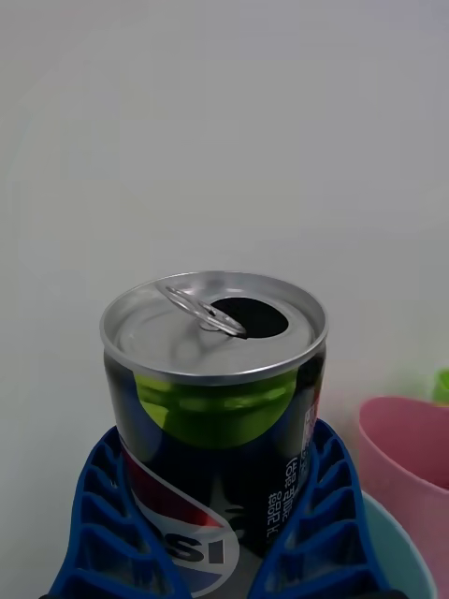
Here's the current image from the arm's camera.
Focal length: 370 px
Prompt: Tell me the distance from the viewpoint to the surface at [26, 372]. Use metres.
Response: 0.262 metres

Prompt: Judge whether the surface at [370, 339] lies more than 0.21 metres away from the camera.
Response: yep

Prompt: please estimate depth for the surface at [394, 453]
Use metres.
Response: 0.459 metres

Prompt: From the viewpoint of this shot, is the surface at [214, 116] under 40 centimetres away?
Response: yep

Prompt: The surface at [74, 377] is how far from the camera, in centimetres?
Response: 28.0 centimetres

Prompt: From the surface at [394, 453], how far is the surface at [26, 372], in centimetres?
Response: 43.0 centimetres

